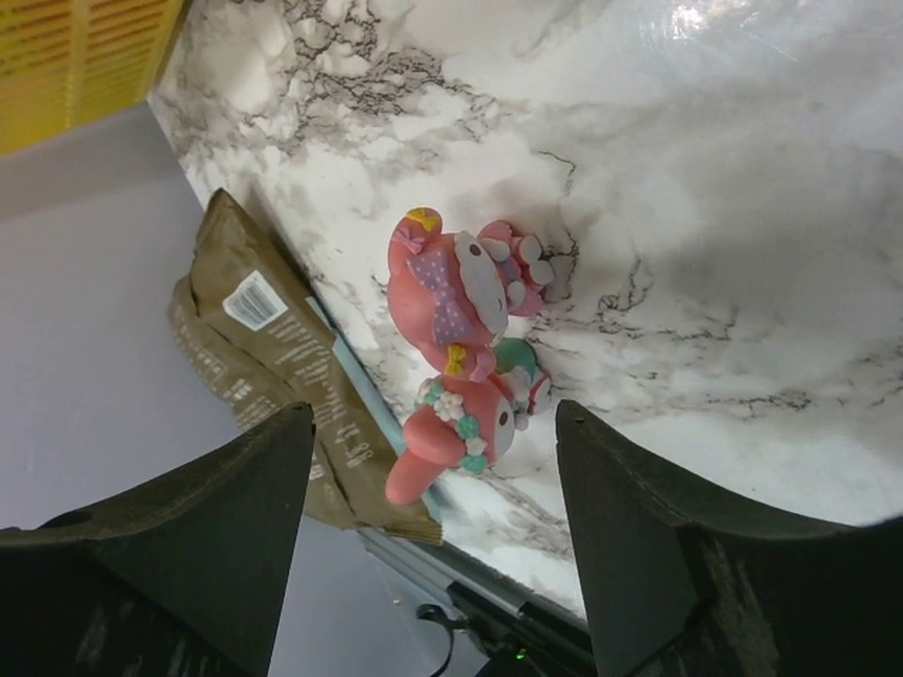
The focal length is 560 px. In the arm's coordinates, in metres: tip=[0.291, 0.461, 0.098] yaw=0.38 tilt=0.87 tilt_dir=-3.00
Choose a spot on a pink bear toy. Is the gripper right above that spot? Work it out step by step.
Pink bear toy: at (456, 282)
Spot straight below the gripper: (611, 301)
Gap right in the picture ~ -0.026 m
Gap up in the picture ~ 0.016 m
Picture right, in the arm's axes = (cos(yaw), sin(yaw)) = (cos(0.38), sin(0.38)) = (0.929, 0.371)
Picture up, in the arm's axes = (-sin(yaw), cos(yaw)) = (-0.371, 0.929)
Move = gap right * picture right + gap up * picture up = -0.026 * (0.929, 0.371) + 0.016 * (-0.371, 0.929) = (-0.030, 0.005) m
Target = tip + move = (0.291, 0.461) + (-0.030, 0.005) = (0.261, 0.466) m
Distance to move = sqrt((-0.030)**2 + 0.005**2) = 0.030 m
Lined up (within 0.02 m)? 0.030 >= 0.02, so no
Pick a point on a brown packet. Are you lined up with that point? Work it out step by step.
Brown packet: at (249, 296)
Spot straight below the gripper: (611, 301)
Gap right in the picture ~ -0.242 m
Gap up in the picture ~ -0.104 m
Picture right, in the arm's axes = (cos(yaw), sin(yaw)) = (cos(0.38), sin(0.38)) = (0.929, 0.371)
Picture up, in the arm's axes = (-sin(yaw), cos(yaw)) = (-0.371, 0.929)
Move = gap right * picture right + gap up * picture up = -0.242 * (0.929, 0.371) + (-0.104) * (-0.371, 0.929) = (-0.186, -0.186) m
Target = tip + move = (0.291, 0.461) + (-0.186, -0.186) = (0.105, 0.275) m
Distance to move = sqrt((-0.186)**2 + (-0.186)**2) = 0.263 m
Lined up (within 0.02 m)? 0.263 >= 0.02, so no
